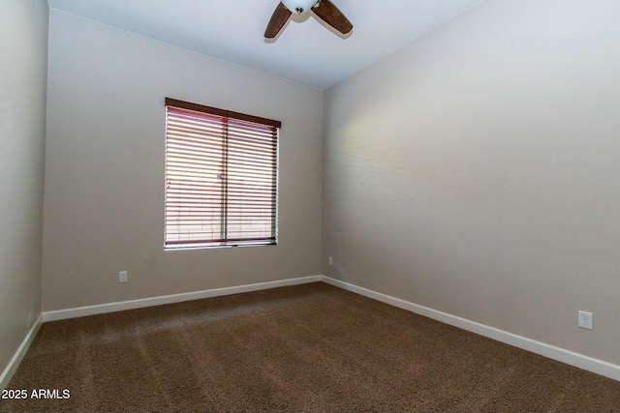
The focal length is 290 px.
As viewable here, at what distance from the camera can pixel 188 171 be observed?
3.31 metres

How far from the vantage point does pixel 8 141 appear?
168 centimetres

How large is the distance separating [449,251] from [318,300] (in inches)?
59.7

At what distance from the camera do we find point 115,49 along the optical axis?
292cm

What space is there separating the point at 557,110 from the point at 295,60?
260 centimetres

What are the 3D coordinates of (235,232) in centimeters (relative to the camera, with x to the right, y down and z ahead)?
(-93, 33, 366)

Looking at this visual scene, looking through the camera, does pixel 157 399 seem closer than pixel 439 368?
Yes

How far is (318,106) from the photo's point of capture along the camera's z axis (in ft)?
14.1

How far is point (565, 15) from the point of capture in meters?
2.03

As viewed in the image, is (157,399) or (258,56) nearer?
(157,399)

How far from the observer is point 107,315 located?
9.12 feet

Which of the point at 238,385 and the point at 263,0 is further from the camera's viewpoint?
the point at 263,0

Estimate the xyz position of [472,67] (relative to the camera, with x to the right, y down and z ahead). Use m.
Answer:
(1.42, -1.22, 2.56)

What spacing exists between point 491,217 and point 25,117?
3533mm

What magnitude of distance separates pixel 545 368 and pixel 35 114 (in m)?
4.08

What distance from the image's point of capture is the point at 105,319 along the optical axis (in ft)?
8.80

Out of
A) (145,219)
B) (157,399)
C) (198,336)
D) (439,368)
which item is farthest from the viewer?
(145,219)

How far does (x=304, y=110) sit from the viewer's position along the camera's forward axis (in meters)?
4.17

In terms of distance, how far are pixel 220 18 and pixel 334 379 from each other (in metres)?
3.12

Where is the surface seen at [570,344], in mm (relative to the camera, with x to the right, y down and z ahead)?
(1774, 945, 1998)

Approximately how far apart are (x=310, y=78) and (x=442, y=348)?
345cm

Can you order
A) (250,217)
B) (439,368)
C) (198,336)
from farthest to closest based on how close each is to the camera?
1. (250,217)
2. (198,336)
3. (439,368)

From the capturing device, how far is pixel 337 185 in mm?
4031
